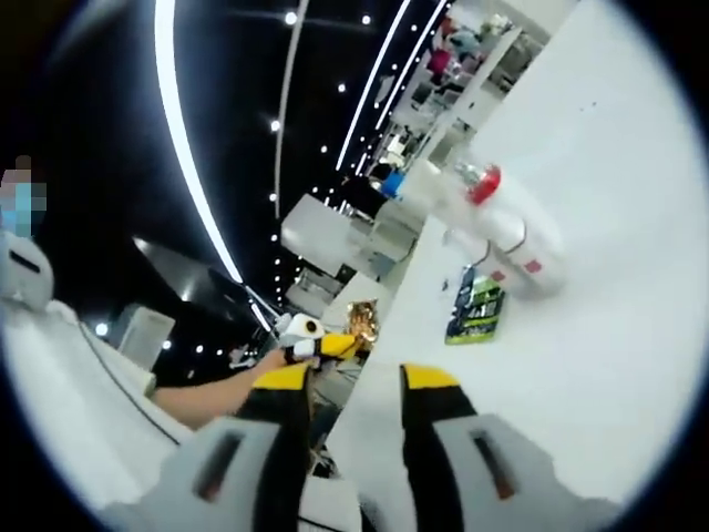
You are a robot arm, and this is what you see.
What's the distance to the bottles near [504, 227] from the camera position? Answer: 162 millimetres.
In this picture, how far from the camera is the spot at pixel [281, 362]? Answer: 334 millimetres.
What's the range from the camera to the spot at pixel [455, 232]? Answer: 217 millimetres.
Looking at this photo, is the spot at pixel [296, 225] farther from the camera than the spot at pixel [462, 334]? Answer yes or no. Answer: Yes.
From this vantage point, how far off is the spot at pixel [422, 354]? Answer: 365 millimetres.
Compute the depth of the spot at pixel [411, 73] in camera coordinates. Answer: 4131 millimetres.
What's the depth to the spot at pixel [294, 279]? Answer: 5498 millimetres.
